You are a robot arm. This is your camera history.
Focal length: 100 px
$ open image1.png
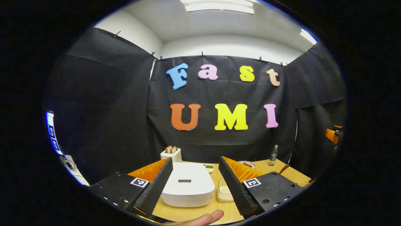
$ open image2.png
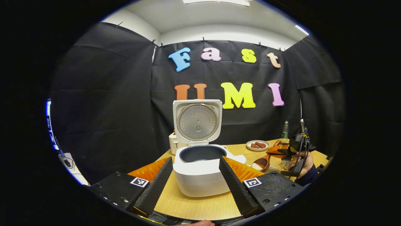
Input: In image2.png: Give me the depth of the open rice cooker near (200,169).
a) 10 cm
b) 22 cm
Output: b)
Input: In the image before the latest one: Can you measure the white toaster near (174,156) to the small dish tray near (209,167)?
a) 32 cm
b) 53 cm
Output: a)
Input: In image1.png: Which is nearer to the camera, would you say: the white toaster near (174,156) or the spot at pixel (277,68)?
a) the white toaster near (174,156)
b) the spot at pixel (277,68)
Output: a)
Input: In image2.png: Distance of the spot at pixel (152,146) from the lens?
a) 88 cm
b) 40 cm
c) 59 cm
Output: a)
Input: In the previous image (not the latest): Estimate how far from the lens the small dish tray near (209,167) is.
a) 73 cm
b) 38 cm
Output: a)
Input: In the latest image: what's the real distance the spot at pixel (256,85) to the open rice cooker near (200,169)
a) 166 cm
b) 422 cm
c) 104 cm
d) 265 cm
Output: c)
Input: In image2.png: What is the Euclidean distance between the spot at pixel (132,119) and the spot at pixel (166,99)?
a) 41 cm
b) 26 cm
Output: a)
